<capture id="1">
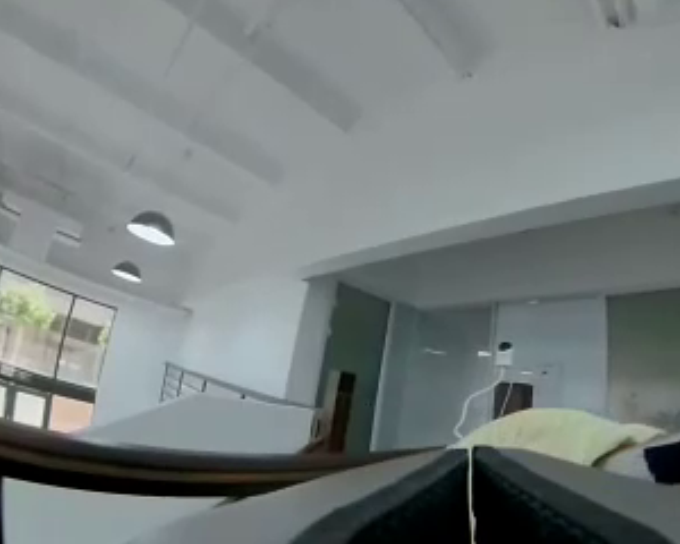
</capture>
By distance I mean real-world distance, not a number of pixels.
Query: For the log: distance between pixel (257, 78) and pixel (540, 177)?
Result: 9 feet
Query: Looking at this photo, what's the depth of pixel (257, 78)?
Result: 11 feet
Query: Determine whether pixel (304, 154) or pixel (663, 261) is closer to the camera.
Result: Pixel (663, 261)
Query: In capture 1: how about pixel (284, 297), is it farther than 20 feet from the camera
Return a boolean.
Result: False
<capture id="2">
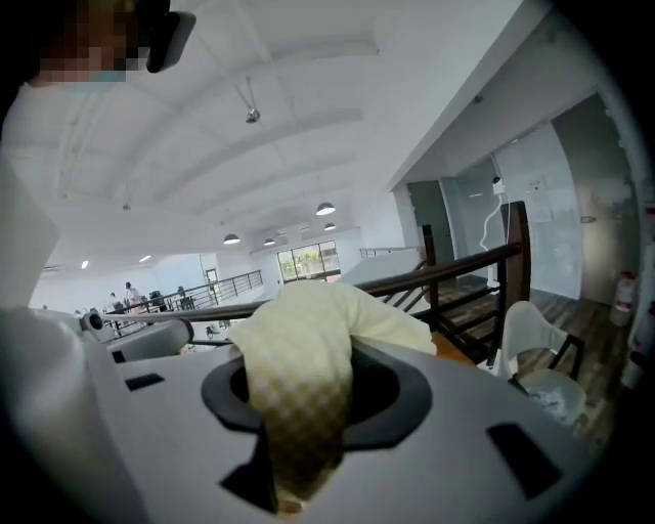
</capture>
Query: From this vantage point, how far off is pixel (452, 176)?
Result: 9 feet
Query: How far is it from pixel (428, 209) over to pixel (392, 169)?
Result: 5 feet
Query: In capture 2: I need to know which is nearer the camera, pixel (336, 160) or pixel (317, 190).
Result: Pixel (336, 160)
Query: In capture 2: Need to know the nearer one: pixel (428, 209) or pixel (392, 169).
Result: Pixel (392, 169)
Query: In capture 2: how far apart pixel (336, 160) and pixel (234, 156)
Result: 8 feet
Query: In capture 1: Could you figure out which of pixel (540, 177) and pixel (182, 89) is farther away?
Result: Pixel (182, 89)
